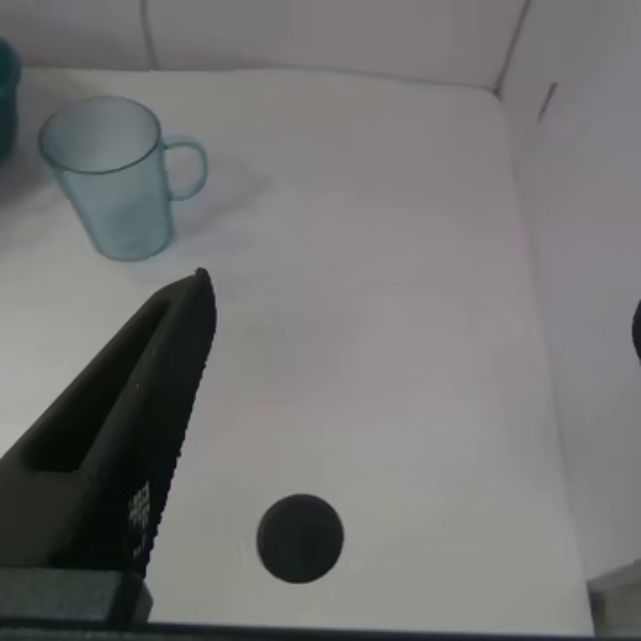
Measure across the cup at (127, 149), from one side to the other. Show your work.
Real size ≈ 9.8 cm
Opposite edges: (82, 219), (153, 112)
Size in pixels = √((153 - 82)² + (219 - 112)²) = 128 px
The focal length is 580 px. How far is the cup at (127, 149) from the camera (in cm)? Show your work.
Depth = focal length · real size / size in pixels = 580 · 9.8 / 128 = 44.4 cm
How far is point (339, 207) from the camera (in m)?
0.561
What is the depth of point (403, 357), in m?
0.481
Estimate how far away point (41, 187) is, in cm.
52.6
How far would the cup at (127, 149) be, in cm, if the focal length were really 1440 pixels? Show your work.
Depth = focal length · real size / size in pixels = 1440 · 9.8 / 128 = 110.3 cm
